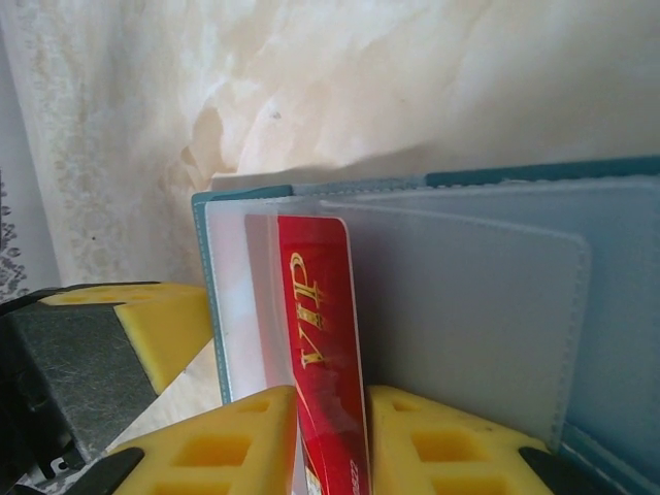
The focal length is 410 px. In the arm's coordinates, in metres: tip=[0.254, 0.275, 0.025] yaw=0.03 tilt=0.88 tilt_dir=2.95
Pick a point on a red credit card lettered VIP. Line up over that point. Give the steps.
Red credit card lettered VIP: pixel (320, 339)
Where the gripper would land: (332, 405)
Offset right in the image ≈ -0.003 m
Offset up in the image ≈ 0.016 m
Image right, in the arm's axes = (cos(yaw), sin(yaw)) = (cos(0.03), sin(0.03)) = (1.000, 0.030)
Image up, in the arm's axes = (-sin(yaw), cos(yaw)) = (-0.030, 1.000)
Move = offset right × image right + offset up × image up = -0.003 × (1.000, 0.030) + 0.016 × (-0.030, 1.000) = (-0.003, 0.016) m
Target = tip + move = (0.254, 0.275) + (-0.003, 0.016) = (0.251, 0.291) m
Distance to move = √((-0.003)² + 0.016²) = 0.016 m
Already lined up (within 0.02 m)? 0.016 < 0.02, so yes
